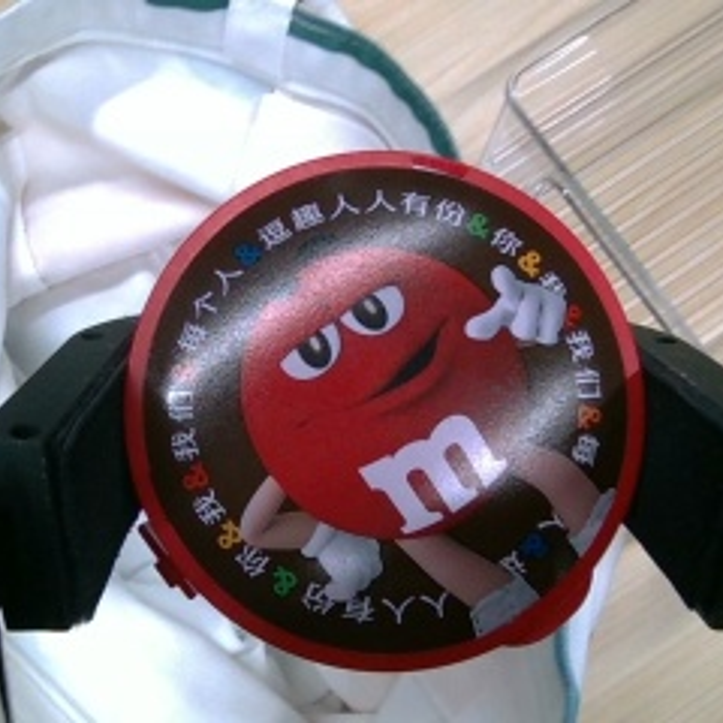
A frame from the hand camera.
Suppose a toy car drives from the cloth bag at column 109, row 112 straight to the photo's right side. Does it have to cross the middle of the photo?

Yes.

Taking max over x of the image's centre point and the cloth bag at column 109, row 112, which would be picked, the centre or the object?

The centre.

